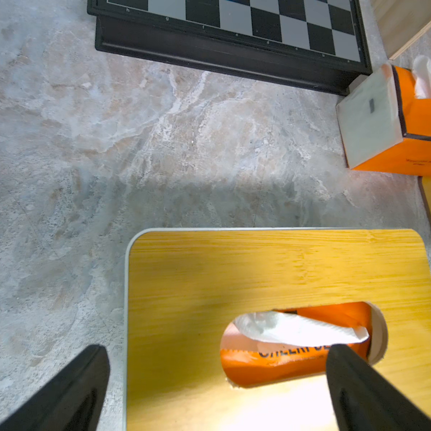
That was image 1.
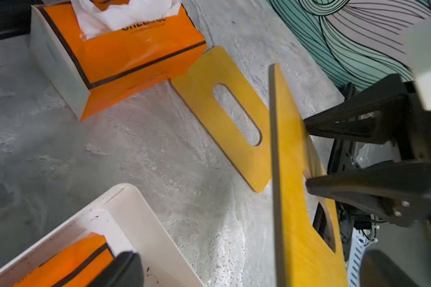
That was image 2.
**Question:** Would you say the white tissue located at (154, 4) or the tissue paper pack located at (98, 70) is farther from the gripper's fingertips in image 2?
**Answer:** the white tissue

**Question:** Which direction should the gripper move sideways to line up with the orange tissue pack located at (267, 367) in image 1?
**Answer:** right

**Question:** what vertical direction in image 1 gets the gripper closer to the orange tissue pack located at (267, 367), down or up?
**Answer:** down

